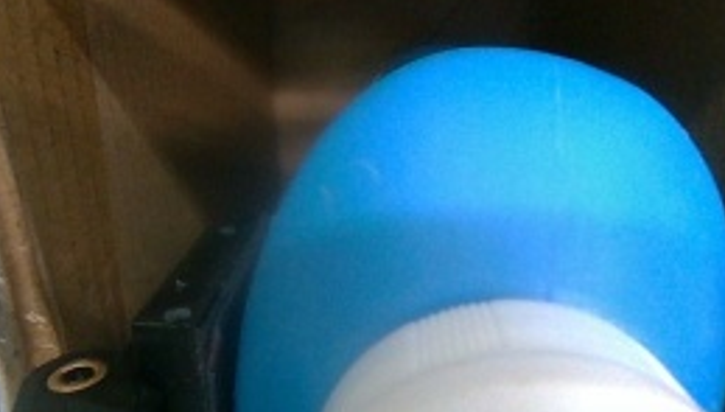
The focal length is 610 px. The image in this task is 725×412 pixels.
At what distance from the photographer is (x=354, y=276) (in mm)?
66

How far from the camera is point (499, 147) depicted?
0.211 ft

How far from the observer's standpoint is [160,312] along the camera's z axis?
0.073 m

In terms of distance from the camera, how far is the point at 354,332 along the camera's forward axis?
0.066 metres

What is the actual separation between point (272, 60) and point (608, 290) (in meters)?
0.180

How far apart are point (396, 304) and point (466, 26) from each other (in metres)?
0.177

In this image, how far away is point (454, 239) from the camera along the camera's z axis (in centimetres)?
6.4

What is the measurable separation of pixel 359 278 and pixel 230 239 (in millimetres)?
32

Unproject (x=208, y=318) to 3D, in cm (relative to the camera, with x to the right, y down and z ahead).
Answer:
(-1.8, 1.3, 7.3)

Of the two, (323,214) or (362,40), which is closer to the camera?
(323,214)

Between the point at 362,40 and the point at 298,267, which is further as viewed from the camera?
the point at 362,40

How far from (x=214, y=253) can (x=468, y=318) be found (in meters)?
0.041

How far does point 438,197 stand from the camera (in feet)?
0.210

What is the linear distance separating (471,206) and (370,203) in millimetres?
11

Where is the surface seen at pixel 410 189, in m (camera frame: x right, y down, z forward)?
(0.005, -0.002, 0.064)

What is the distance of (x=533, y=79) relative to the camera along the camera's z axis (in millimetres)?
67

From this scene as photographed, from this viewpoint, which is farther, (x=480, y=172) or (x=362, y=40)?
(x=362, y=40)

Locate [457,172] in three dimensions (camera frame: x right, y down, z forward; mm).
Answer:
(10, -4, 64)

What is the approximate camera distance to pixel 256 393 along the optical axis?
0.238 ft

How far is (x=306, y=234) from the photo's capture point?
0.225 feet
